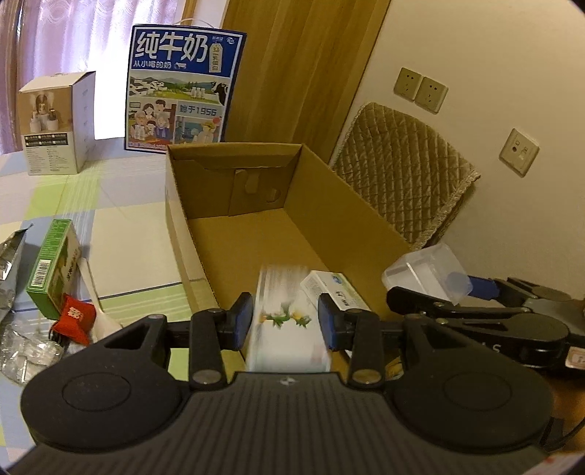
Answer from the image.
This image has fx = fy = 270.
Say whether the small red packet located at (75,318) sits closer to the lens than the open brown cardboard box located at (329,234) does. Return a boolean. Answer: True
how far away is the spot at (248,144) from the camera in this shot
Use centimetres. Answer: 36.7cm
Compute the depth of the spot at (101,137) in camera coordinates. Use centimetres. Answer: 52.7cm
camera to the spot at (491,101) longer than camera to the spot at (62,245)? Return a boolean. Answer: True
